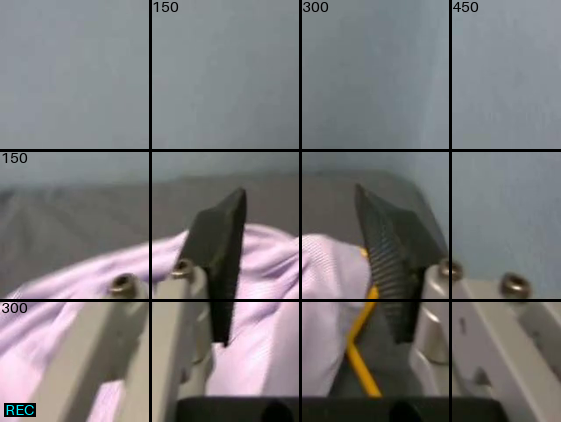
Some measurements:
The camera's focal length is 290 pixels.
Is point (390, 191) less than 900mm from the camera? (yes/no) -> yes
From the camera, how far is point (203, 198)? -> about 518mm
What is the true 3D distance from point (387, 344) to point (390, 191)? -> about 240mm
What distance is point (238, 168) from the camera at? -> about 561mm
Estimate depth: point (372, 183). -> about 509mm
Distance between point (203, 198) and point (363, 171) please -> about 299mm
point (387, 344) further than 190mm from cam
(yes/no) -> yes
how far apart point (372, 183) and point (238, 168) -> about 254mm
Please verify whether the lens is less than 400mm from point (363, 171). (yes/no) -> no
